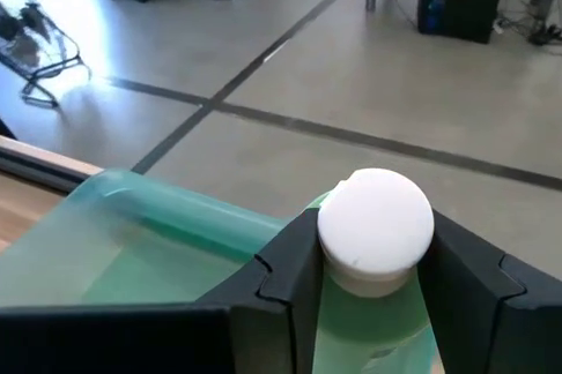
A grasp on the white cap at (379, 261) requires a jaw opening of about 2.7cm.
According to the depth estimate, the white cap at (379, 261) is 8.1cm from the camera.
